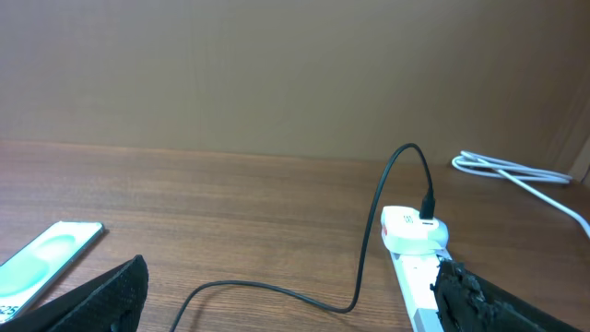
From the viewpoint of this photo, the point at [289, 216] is 44.7 cm away.
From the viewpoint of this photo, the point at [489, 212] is 48.0 cm away.
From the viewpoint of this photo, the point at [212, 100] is 60.7 cm away.
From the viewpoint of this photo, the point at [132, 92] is 60.6 cm away.
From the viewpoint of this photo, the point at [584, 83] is 56.2 cm away.
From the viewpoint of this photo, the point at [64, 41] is 56.8 cm away.
